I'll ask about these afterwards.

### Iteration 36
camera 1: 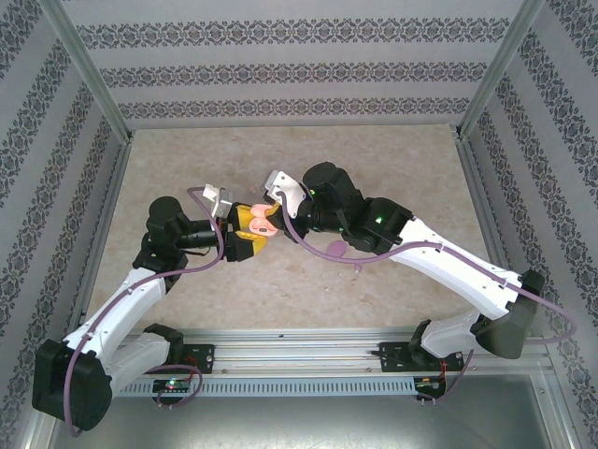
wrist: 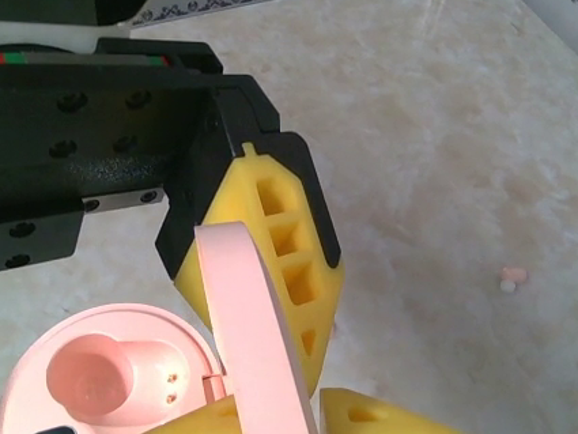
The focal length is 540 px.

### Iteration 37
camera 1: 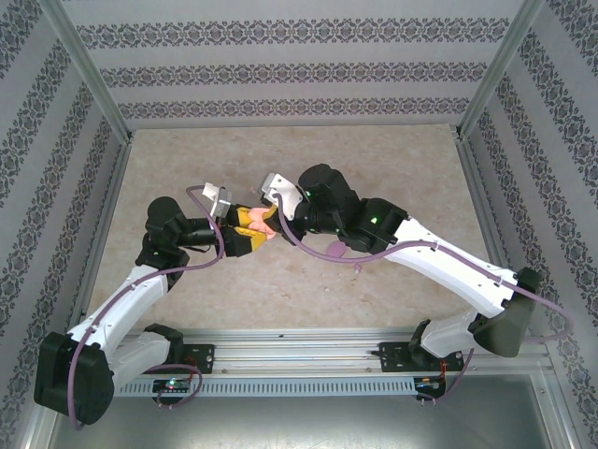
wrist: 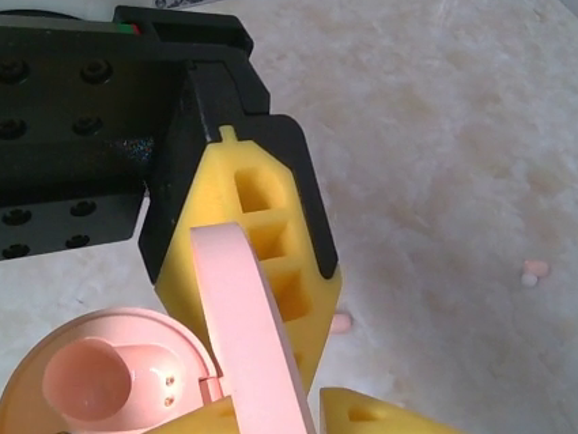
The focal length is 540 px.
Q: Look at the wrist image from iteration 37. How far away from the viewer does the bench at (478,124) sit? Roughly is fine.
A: 54 cm
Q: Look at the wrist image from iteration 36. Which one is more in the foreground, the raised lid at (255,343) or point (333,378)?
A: The raised lid at (255,343)
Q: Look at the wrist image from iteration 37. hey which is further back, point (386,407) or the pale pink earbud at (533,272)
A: The pale pink earbud at (533,272)
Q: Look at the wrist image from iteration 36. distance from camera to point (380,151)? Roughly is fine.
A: 53 cm
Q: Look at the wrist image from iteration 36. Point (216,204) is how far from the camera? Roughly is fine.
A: 14 cm
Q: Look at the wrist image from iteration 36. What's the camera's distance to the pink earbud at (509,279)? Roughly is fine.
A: 46 cm
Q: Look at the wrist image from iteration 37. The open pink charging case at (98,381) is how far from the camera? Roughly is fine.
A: 10 cm
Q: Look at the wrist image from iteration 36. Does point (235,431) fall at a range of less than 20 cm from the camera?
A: Yes
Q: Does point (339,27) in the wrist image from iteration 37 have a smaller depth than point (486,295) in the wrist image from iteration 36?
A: No
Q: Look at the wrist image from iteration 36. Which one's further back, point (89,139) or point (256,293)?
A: Point (89,139)
